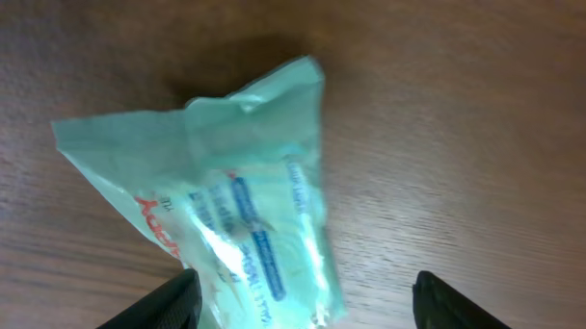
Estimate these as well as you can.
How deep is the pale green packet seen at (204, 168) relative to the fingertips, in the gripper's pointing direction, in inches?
Approximately 0.8 in.
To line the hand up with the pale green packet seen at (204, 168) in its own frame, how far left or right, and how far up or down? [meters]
Go 0.033 m left and 0.030 m up.
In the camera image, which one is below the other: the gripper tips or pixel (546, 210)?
The gripper tips appear below pixel (546, 210) in the camera image.
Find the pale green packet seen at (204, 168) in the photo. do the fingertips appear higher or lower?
The fingertips are lower in the photo.
